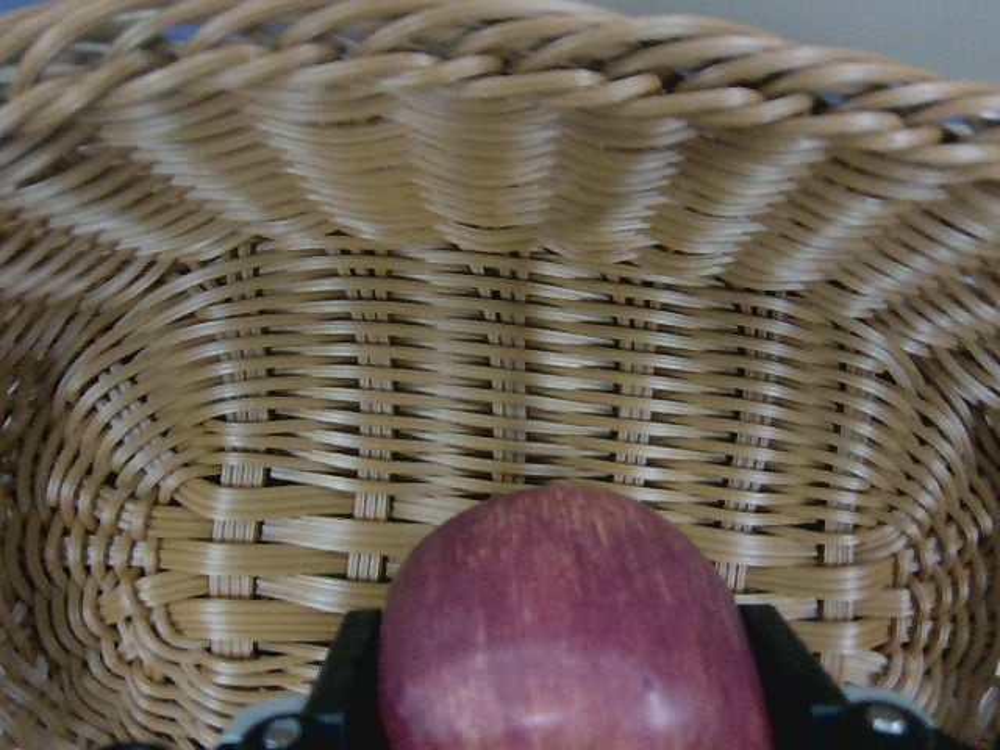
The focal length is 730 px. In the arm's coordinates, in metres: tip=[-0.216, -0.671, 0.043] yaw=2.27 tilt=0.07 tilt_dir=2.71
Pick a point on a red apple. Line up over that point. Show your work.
Red apple: at (557, 621)
Going straight down, the gripper lands at: (557, 638)
Gap right in the image ≈ -0.005 m
Gap up in the image ≈ 0.019 m
Image right, in the arm's axes = (cos(yaw), sin(yaw)) = (cos(2.27), sin(2.27)) = (-0.644, 0.765)
Image up, in the arm's axes = (-sin(yaw), cos(yaw)) = (-0.765, -0.644)
Move = gap right * image right + gap up * image up = -0.005 * (-0.644, 0.765) + 0.019 * (-0.765, -0.644) = (-0.011, -0.016) m
Goal = tip + move = (-0.216, -0.671) + (-0.011, -0.016) = (-0.227, -0.687) m
Distance to move = sqrt((-0.011)^2 + (-0.016)^2) = 0.019 m
Lined up before the move (within 0.02 m)? 0.019 < 0.02, so yes
